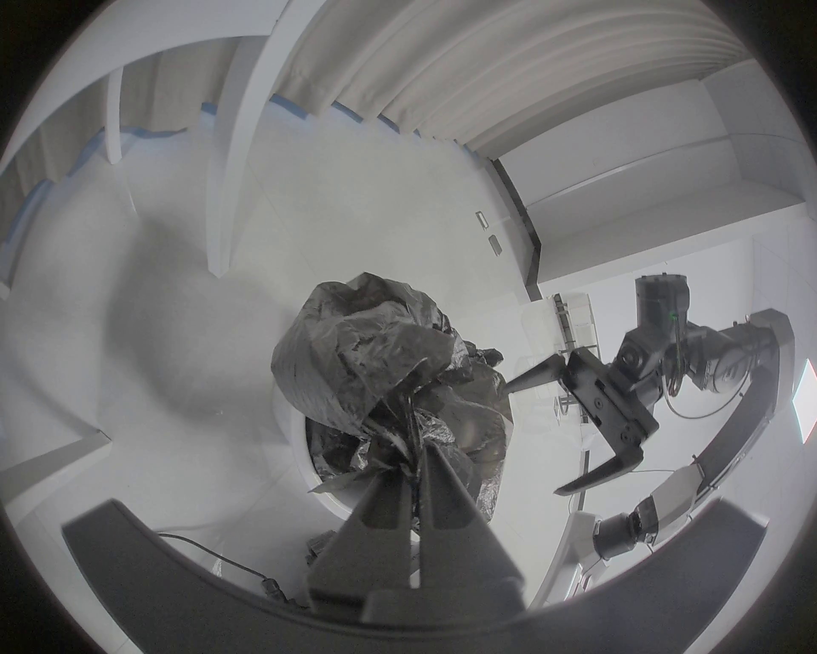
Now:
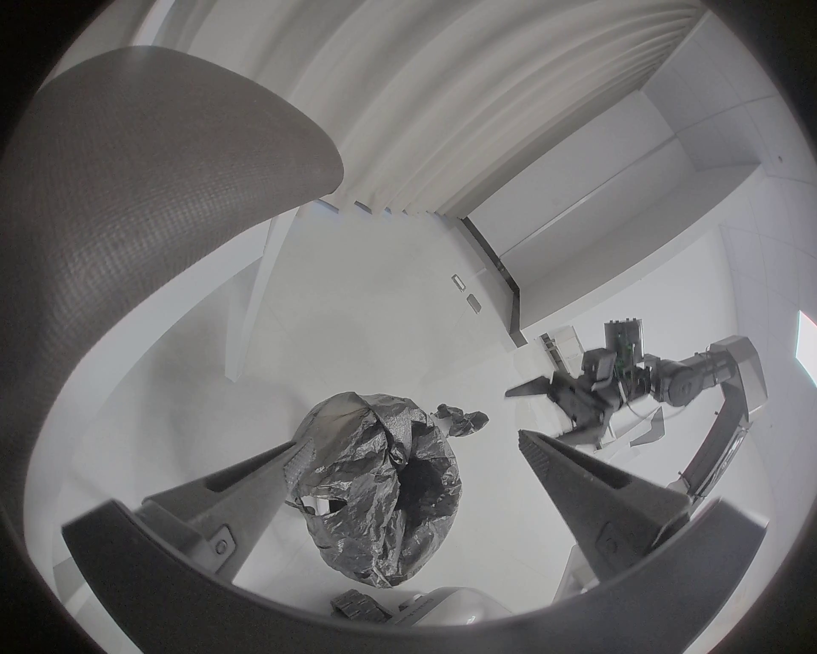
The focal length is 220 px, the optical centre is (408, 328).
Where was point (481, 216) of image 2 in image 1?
[513, 160]
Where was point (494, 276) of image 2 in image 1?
[517, 226]
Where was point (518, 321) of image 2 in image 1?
[535, 274]
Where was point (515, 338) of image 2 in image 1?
[530, 291]
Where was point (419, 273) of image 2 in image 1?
[442, 200]
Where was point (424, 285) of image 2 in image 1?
[446, 213]
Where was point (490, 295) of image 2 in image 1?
[511, 242]
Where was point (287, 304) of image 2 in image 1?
[292, 201]
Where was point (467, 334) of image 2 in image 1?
[484, 273]
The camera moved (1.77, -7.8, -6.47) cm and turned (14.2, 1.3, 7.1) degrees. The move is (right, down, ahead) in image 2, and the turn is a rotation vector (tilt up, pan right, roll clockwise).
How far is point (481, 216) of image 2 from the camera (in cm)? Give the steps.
In image 1: (513, 160)
Lens distortion: too large to triangulate
Depth ~ 241.3 cm
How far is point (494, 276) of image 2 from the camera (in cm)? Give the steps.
In image 1: (517, 226)
Lens distortion: too large to triangulate
Depth ~ 222.6 cm
